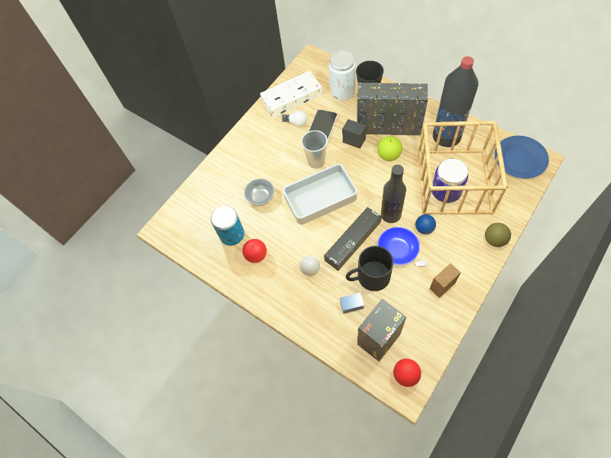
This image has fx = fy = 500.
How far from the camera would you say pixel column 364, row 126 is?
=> 151cm
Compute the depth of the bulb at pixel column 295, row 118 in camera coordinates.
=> 158cm
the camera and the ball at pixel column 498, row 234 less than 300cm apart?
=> yes
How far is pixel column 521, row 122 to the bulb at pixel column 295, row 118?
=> 161cm
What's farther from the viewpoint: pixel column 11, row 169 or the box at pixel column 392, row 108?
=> pixel column 11, row 169
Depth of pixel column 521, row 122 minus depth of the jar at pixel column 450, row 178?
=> 129cm
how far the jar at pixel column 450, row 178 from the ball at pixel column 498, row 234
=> 20cm
